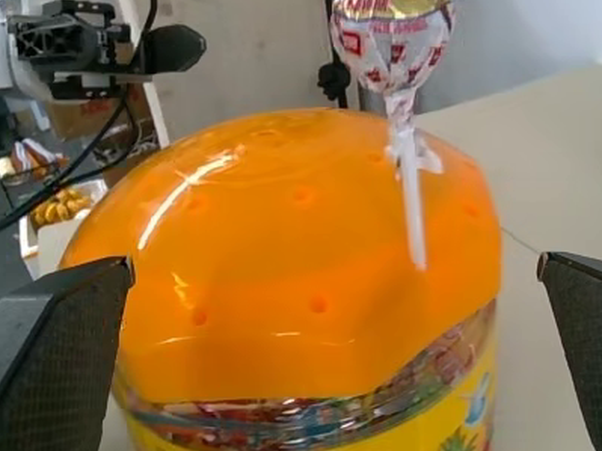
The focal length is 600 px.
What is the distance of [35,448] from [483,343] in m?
0.146

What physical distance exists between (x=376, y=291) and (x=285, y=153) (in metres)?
0.058

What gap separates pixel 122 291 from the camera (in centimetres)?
10.0

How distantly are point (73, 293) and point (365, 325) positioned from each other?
0.085 metres

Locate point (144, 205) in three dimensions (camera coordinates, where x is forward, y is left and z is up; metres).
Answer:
(0.181, 0.048, 0.006)

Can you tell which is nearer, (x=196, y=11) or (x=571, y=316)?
(x=571, y=316)

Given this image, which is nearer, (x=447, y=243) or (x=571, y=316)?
(x=571, y=316)

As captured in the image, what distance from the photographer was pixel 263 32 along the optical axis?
42.11 inches

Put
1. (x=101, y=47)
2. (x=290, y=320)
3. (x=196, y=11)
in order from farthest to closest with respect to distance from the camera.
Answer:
(x=196, y=11) → (x=101, y=47) → (x=290, y=320)

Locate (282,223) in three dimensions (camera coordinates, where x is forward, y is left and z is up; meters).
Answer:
(0.161, 0.005, 0.000)

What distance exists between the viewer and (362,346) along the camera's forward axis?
14.8 cm

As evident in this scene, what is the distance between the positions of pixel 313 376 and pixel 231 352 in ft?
0.070

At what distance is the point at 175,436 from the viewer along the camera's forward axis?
16.7 cm

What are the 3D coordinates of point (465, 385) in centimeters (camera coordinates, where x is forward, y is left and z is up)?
(17.6, -5.0, -4.8)

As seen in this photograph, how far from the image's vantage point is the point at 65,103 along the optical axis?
1.315 feet

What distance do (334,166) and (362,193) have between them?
0.015 metres

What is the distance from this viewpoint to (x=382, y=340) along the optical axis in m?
0.149

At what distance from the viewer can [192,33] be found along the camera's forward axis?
0.380 meters

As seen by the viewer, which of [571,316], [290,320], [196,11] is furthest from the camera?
[196,11]

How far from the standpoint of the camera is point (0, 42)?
1.290 feet

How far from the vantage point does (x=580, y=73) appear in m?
0.868

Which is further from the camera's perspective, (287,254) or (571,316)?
(287,254)

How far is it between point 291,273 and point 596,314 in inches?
3.16
